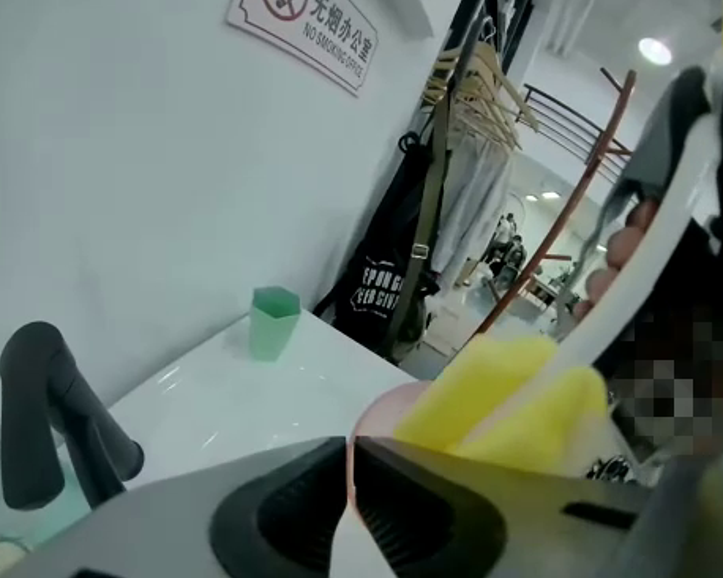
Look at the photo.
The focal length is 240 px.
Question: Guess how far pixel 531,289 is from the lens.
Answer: The depth is 402.7 cm.

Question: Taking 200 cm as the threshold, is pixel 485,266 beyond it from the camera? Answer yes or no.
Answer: yes

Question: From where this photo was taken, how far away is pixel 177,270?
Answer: Looks like 22.7 cm.

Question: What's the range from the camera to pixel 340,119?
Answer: Close to 34.5 cm.

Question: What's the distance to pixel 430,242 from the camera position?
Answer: About 53.0 cm from the camera.

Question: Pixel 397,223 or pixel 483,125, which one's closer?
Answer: It looks like pixel 397,223 is nearer.

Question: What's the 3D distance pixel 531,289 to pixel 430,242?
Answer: About 463.4 cm, straight-line.

